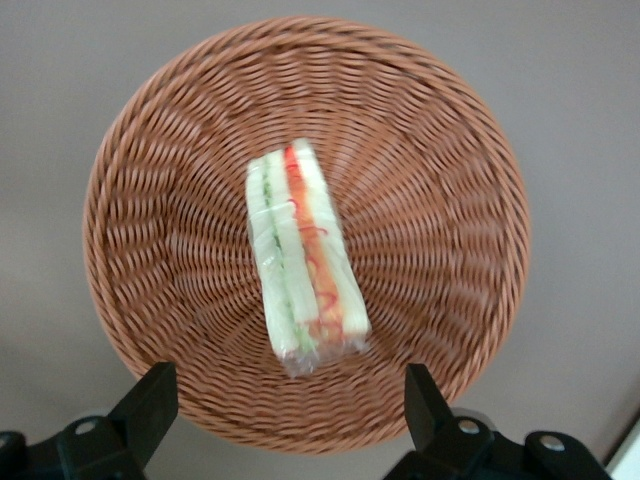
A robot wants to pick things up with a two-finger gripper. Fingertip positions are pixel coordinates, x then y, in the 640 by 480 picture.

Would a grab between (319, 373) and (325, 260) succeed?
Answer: No

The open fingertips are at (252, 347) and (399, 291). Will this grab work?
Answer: Yes

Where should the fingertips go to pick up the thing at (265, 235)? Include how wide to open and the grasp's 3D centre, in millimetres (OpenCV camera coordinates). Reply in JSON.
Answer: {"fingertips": [[240, 329], [380, 250]], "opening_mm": 87, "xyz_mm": [-7, 24, 206]}

